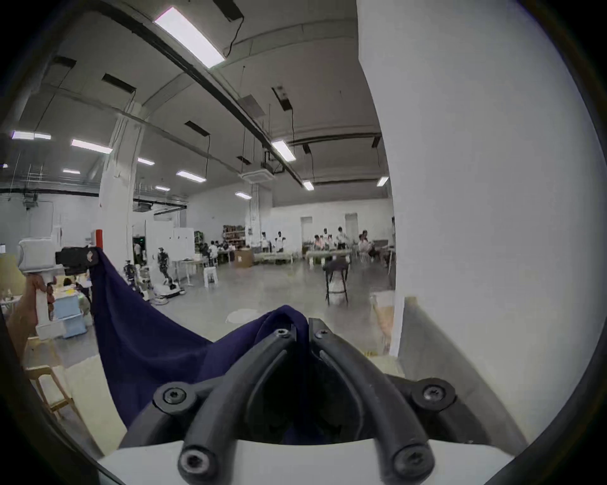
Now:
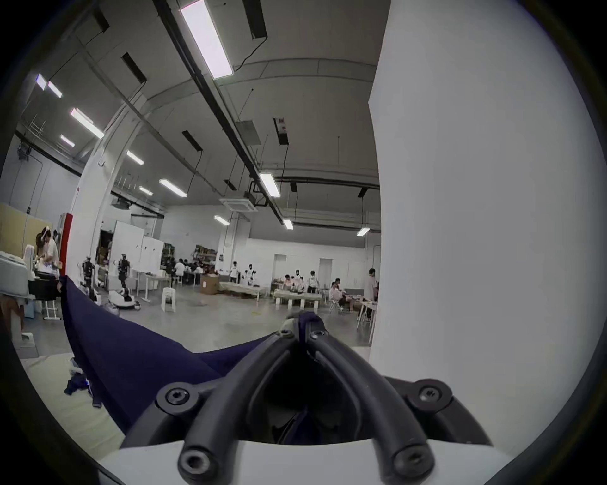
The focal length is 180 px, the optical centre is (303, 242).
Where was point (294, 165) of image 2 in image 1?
[302, 127]
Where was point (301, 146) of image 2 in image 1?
[305, 108]
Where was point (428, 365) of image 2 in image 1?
[432, 260]
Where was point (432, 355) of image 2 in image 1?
[433, 251]
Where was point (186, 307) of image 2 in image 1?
[227, 282]
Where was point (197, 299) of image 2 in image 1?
[235, 274]
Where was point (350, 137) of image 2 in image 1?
[352, 92]
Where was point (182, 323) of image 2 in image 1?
[227, 294]
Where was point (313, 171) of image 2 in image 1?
[322, 130]
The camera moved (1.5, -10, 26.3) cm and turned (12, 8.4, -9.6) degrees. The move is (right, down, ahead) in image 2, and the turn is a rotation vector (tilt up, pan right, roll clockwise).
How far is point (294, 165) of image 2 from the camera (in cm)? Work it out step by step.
Match in image 1: (302, 127)
Lens distortion: too large to triangulate
Estimated depth ≈ 620.9 cm
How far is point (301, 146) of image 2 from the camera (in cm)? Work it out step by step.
Match in image 1: (305, 108)
Lens distortion: too large to triangulate
Estimated depth ≈ 525.7 cm
